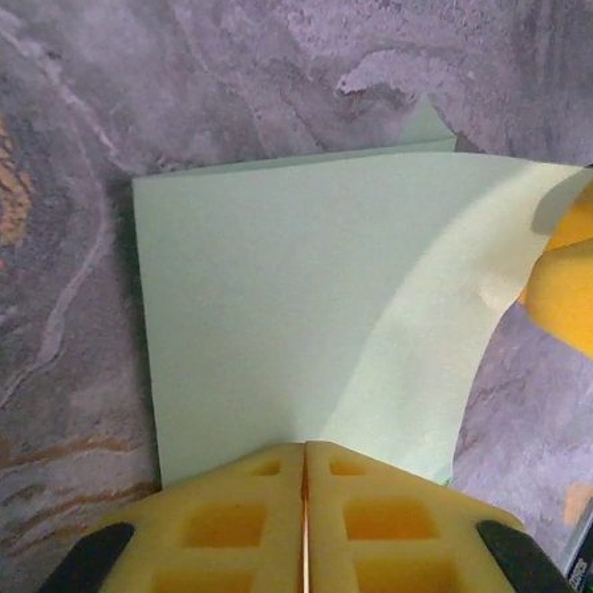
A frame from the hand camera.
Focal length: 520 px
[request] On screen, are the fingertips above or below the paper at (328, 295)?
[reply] below
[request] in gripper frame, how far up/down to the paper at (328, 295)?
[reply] 30 mm up
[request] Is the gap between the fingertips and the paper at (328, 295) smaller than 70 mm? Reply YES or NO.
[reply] YES
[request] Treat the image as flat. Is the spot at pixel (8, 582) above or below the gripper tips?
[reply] below
